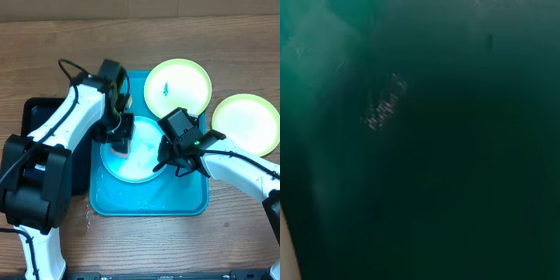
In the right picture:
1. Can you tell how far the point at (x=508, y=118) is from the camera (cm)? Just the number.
10
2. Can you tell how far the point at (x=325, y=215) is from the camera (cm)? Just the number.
10
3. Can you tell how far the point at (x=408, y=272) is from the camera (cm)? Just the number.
10
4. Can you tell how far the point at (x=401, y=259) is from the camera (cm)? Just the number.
10
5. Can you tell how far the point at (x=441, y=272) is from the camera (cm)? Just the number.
10
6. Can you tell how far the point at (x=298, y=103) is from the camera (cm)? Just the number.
10
